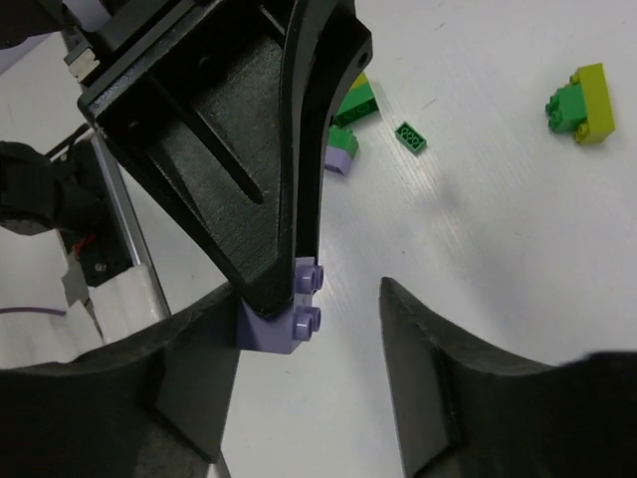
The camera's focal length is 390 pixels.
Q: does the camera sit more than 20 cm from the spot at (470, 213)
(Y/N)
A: Y
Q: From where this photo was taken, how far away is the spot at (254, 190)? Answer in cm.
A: 12.2
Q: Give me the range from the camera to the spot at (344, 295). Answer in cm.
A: 41.4
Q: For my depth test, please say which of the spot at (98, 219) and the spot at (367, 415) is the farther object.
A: spot at (98, 219)
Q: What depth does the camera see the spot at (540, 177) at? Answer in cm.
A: 37.2
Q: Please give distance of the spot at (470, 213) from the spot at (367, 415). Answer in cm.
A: 22.6
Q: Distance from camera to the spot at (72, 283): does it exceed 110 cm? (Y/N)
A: N
